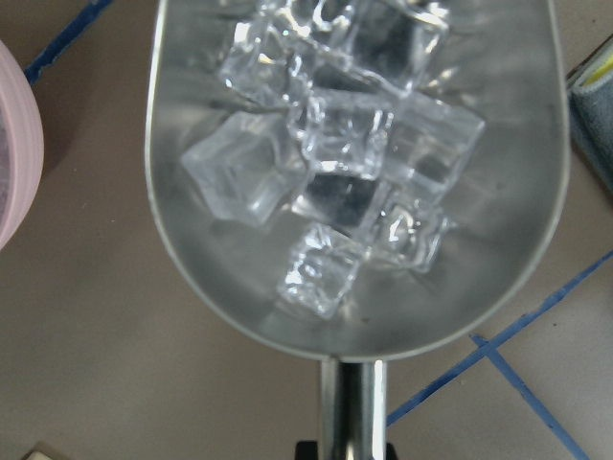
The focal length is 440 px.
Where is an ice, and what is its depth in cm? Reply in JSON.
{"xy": [245, 167], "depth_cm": 17.5}
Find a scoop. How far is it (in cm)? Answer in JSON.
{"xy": [454, 294], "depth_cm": 15.3}
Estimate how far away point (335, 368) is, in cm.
12.0
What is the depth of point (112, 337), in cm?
35.9
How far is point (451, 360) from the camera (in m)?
0.384
